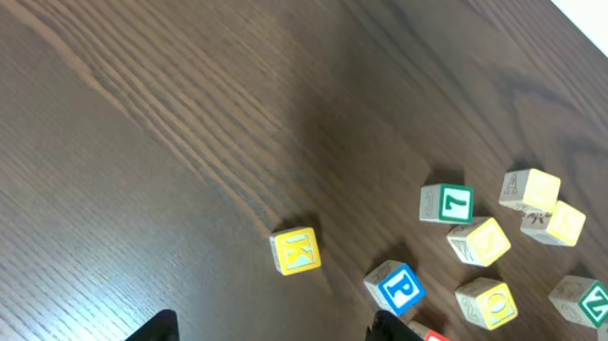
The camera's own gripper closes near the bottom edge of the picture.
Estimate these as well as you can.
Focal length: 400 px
How far is the wooden block at (530,186) laterally from where the fingertips are?
1. 22 cm left
2. 22 cm right

2

What lateral offset separates the yellow block at (497,307) from the gripper's fingertips?
1. 18 cm left
2. 18 cm right

2

What's the depth of the yellow block at (497,307) in this frame?
1. 32 cm
2. 17 cm

1

Would the gripper still be short of the wooden block at (530,186) after advancing 43 cm in the direction it points?
1. No
2. Yes

1

